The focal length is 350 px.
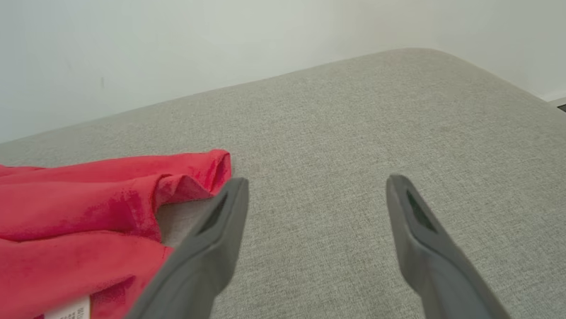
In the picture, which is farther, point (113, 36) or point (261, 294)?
point (113, 36)

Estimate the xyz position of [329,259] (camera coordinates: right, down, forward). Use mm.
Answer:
(27, 59, 199)

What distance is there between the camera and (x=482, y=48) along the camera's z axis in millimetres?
653

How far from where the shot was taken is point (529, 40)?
2.162ft

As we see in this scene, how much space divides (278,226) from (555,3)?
762mm

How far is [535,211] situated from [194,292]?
0.218m

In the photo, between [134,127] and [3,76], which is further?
[3,76]

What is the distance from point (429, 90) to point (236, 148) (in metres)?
0.208

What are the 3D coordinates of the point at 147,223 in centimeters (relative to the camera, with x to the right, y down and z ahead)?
(-8.0, 3.8, 21.6)

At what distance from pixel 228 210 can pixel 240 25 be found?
534 millimetres

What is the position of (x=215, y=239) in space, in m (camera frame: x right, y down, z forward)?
(-0.016, 0.020, 0.087)

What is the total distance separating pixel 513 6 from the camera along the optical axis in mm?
621

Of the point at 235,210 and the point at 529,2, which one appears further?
the point at 529,2

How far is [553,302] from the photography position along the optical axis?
154 mm

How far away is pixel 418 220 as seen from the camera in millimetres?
92

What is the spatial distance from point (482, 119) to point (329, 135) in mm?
139

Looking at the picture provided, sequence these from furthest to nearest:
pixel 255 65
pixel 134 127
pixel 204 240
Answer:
pixel 255 65, pixel 134 127, pixel 204 240

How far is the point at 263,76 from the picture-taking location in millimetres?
622

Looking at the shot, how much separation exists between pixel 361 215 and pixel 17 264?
0.644 feet

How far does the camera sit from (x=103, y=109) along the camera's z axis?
612 mm

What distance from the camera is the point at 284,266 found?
20.1 cm

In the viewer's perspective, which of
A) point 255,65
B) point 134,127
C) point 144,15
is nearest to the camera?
point 134,127

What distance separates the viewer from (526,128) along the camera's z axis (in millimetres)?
271
